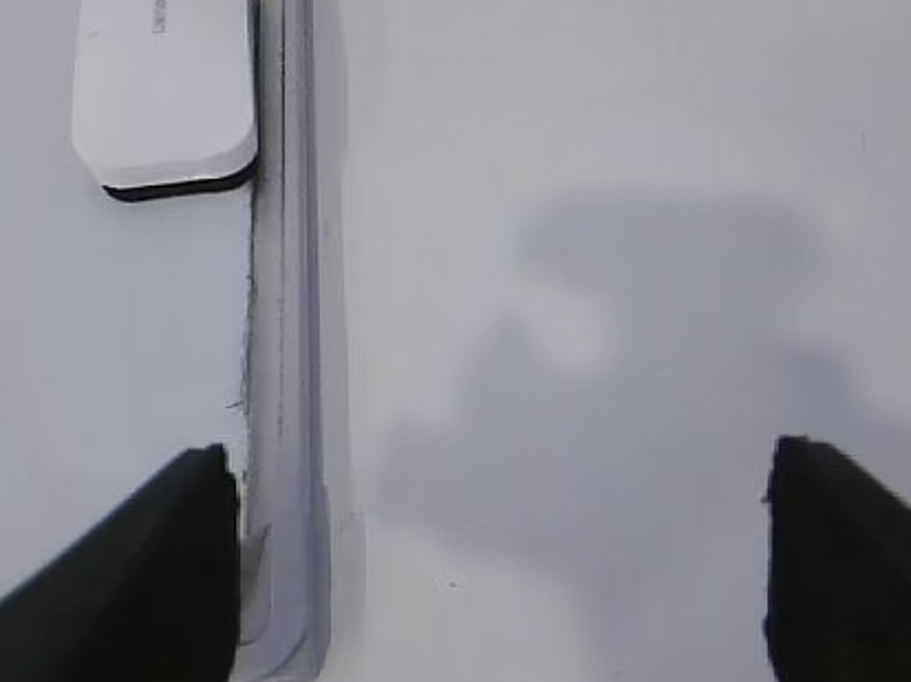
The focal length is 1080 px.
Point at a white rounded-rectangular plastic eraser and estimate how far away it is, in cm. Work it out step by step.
Position in the image: (164, 62)
Opposite edges: (75, 65), (251, 57)
Size in the image = √((251 − 75)² + (65 − 57)²) = 176 px
Actual size ≈ 6.3 cm
Distance = focal length × actual size ÷ size in the image = 1080 × 6.3 ÷ 176 = 38.7 cm
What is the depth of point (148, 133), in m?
0.381
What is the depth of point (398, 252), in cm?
37.7
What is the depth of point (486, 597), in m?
0.305
